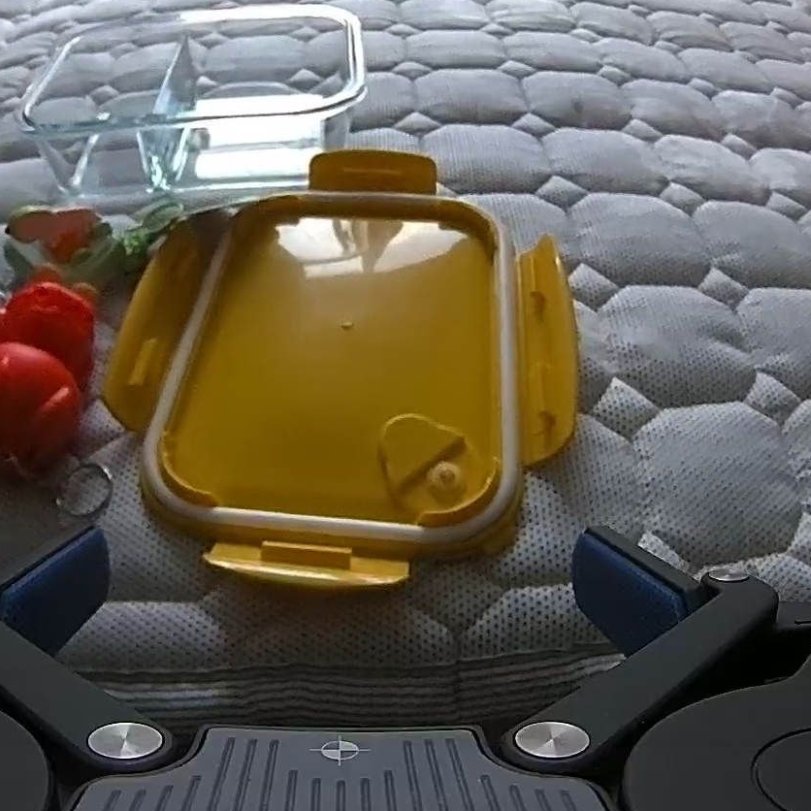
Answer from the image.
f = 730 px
the yellow-lidded container, width
The span of the yellow-lidded container from edge to edge is 17.7 cm.
